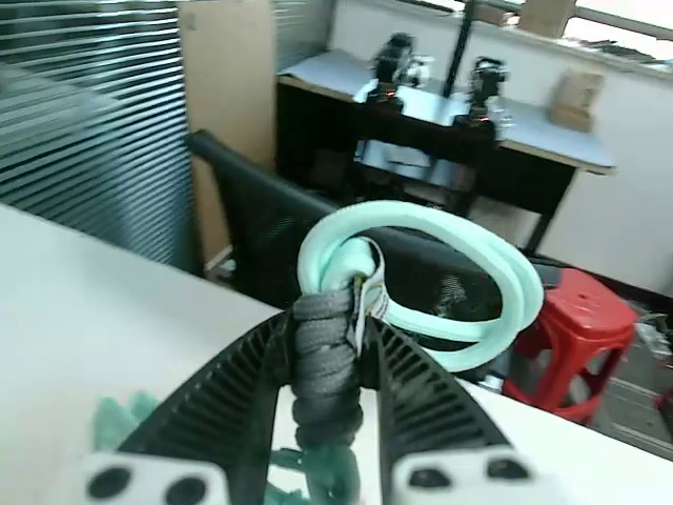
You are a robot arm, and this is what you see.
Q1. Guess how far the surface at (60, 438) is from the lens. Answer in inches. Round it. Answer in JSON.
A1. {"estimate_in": 17}

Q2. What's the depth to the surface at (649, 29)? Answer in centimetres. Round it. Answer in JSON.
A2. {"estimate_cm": 182}

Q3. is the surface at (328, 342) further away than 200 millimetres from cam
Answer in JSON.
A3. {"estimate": false}

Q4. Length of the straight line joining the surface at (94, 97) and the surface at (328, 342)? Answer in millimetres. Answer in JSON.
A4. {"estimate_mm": 1065}

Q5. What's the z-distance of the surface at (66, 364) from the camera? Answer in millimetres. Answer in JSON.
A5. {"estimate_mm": 501}

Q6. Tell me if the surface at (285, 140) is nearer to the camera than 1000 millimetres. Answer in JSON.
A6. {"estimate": false}

